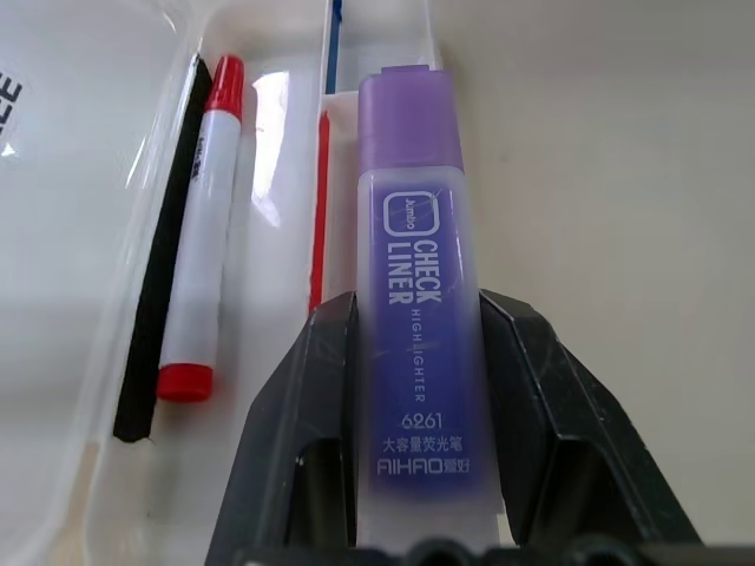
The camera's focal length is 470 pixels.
I want to know how far the red marker located at [202, 223] is from the camera. Measure in centimetres. Format: JSON
Answer:
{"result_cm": 14.3}
What gripper opening do I need for the red marker located at [202, 223]? Measure in centimetres. Format: JSON
Answer:
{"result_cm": 1.3}
